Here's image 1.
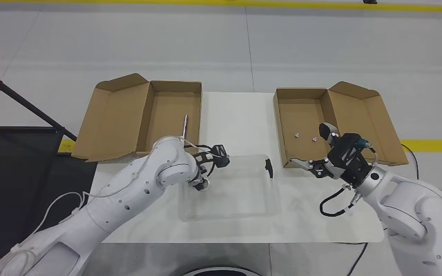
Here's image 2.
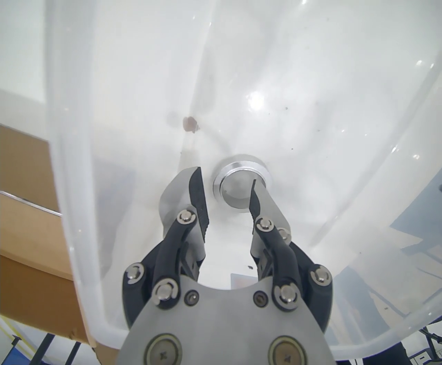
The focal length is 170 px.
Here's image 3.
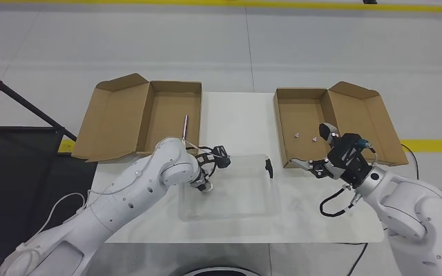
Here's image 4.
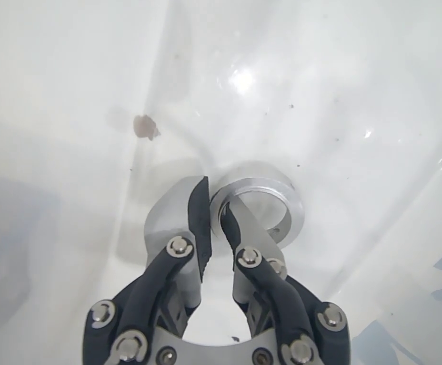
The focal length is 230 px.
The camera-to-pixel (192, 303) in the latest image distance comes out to 9 cm.
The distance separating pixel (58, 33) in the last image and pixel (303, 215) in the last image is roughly 15 cm.
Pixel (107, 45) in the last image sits 9 cm from the camera.
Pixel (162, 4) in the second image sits 9 cm from the camera.
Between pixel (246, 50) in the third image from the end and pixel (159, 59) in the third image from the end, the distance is 6 cm.
